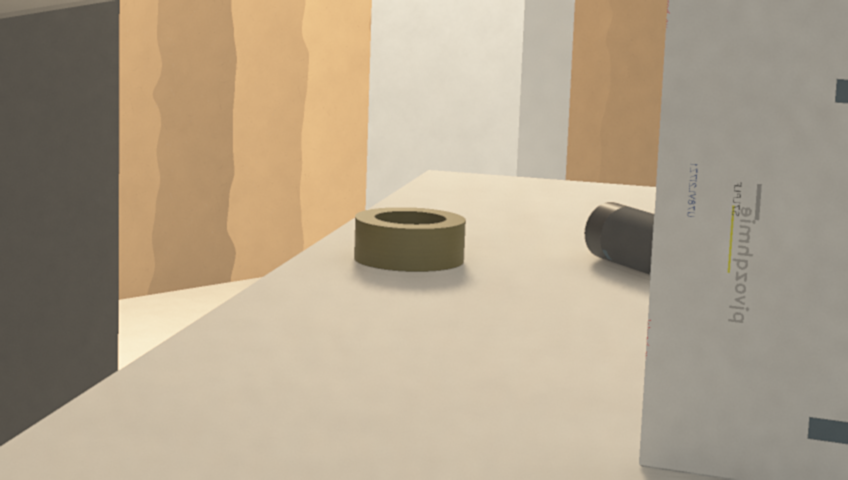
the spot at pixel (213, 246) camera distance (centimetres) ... 385.0
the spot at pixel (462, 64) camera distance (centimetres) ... 254.0
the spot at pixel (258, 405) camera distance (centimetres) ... 59.3
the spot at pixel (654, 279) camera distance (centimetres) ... 53.4
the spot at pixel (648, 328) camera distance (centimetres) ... 53.7
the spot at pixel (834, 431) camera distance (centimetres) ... 52.3
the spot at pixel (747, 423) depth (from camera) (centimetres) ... 53.2
